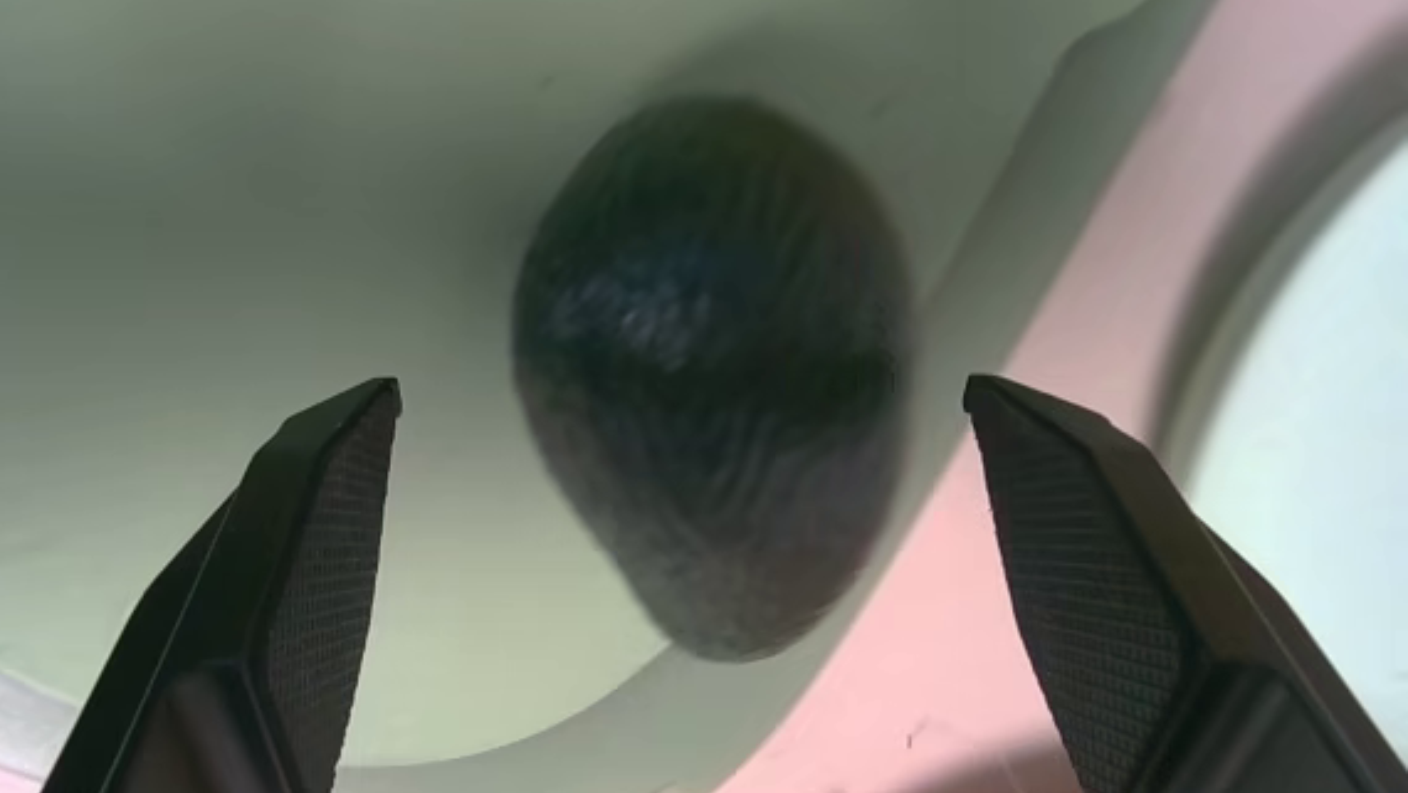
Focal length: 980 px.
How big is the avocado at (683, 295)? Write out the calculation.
Actual span: about 7.1 cm
Endpoints: (586, 158), (865, 551)
Apparent span = sqrt((865 - 586)^2 + (551 - 158)^2) = 482 px
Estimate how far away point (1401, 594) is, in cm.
18.9
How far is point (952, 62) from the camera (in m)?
0.154
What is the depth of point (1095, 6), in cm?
15.5
